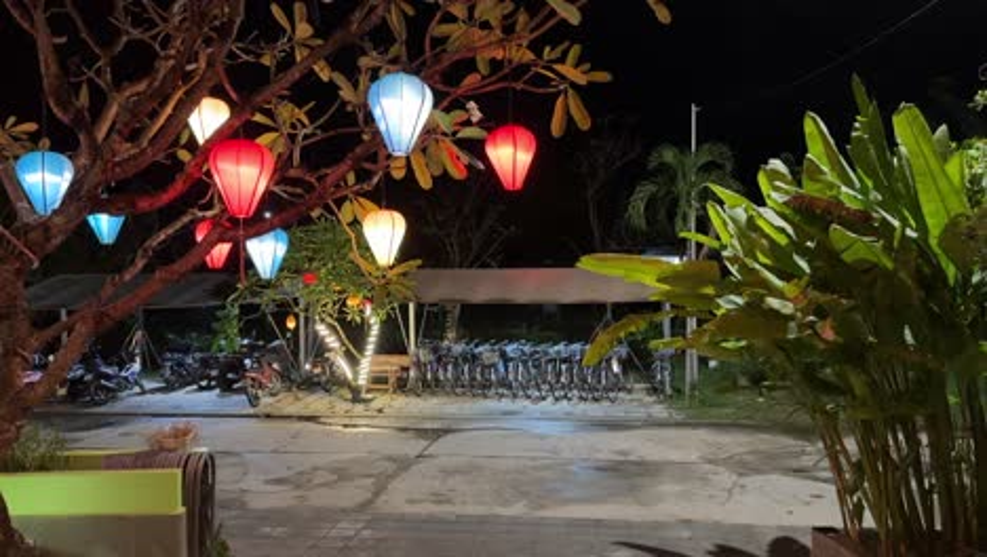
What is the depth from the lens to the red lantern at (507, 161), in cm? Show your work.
Edges: (510, 123), (510, 191)
Physical size parallel to the image plane ≈ 37.3 cm
Apparent size = 191 - 123 = 68 px
Focal length ≈ 920 px
Depth = focal length × physical size / apparent size = 920 × 37.3 / 68 = 504.6 cm
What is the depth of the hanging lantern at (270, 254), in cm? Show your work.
Edges: (257, 236), (273, 279)
Physical size parallel to the image plane ≈ 31.1 cm
Apparent size = √((273 - 257)² + (279 - 236)²) = 46 px
Depth = focal length × physical size / apparent size = 920 × 31.1 / 46 = 622.0 cm
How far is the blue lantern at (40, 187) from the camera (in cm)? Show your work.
Edges: (44, 150), (44, 216)
Physical size parallel to the image plane ≈ 30.8 cm
Apparent size = 216 - 150 = 66 px
Depth = focal length × physical size / apparent size = 920 × 30.8 / 66 = 429.3 cm
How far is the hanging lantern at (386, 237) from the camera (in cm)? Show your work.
Edges: (384, 208), (384, 267)
Physical size parallel to the image plane ≈ 37.2 cm
Apparent size = 267 - 208 = 59 px
Depth = focal length × physical size / apparent size = 920 × 37.2 / 59 = 580.1 cm
